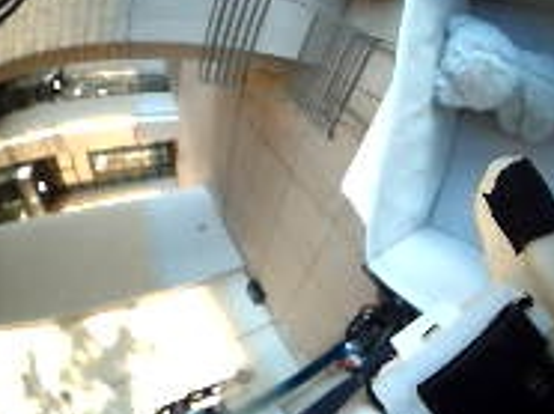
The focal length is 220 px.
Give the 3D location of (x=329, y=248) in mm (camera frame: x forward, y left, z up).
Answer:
(1661, -384, -319)

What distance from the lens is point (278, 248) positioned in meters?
2.35

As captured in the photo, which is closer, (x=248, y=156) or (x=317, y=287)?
(x=317, y=287)

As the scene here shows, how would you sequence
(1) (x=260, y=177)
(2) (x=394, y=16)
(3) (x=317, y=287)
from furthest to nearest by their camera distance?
1. (1) (x=260, y=177)
2. (3) (x=317, y=287)
3. (2) (x=394, y=16)

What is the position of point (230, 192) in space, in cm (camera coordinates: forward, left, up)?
(325.2, 66.5, 20.7)

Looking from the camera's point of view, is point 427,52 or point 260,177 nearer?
point 427,52

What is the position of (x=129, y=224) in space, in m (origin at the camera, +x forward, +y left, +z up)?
(3.449, 2.432, -0.324)

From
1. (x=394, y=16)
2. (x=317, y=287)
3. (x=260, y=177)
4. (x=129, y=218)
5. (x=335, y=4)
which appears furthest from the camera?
(x=129, y=218)

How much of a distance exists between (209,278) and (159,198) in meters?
1.83

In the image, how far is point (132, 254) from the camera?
313.0cm

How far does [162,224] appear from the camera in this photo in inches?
141.80

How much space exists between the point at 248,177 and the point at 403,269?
2.52 metres

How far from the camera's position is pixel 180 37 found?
0.87 metres

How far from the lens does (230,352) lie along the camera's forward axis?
2.59 meters

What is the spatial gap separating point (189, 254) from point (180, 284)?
0.49m

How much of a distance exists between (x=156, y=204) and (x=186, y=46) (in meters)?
3.44

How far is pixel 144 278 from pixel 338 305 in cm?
265.6

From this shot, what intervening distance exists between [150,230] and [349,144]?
340.0 cm

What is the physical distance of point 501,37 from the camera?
0.319 feet

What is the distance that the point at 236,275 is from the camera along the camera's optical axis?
334.3 centimetres

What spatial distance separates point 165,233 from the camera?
351.2 centimetres

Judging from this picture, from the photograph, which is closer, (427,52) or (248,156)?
(427,52)

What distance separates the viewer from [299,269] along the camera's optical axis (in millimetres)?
2084
